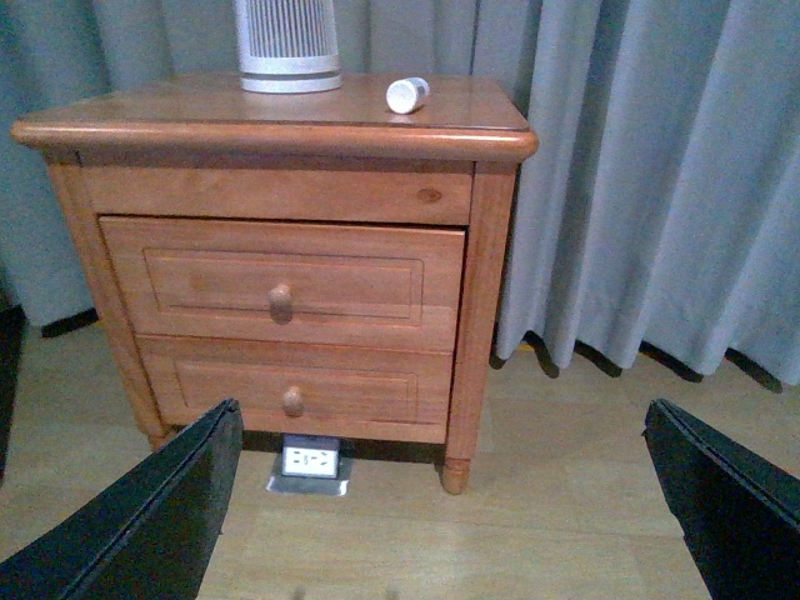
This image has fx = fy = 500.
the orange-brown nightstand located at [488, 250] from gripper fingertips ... 40.4 cm
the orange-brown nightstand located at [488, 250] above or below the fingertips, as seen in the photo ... above
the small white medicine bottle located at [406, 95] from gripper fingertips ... 42.7 cm
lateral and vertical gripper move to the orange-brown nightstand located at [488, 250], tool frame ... 7.7 cm to the right, 12.8 cm down
